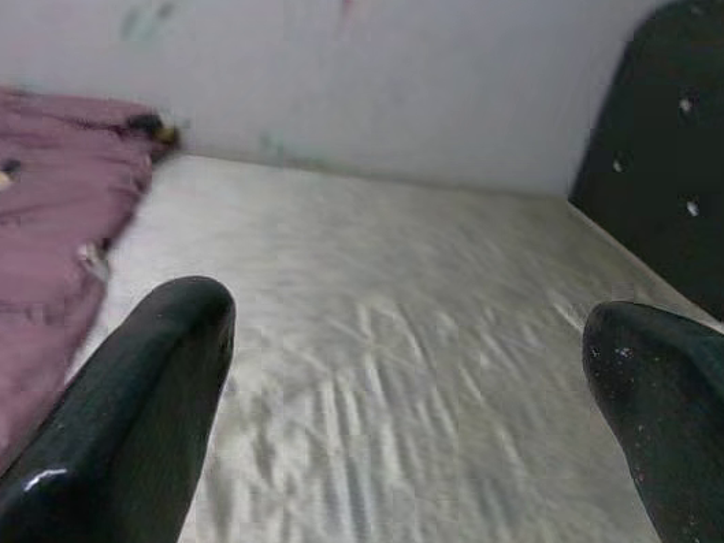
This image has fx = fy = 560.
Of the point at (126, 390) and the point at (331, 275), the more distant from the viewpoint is the point at (331, 275).
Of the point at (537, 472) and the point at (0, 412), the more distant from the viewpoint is the point at (537, 472).
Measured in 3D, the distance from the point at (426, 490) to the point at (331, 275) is 45 cm.
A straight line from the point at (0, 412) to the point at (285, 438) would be 28 cm long.
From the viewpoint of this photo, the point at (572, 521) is 59 cm away.
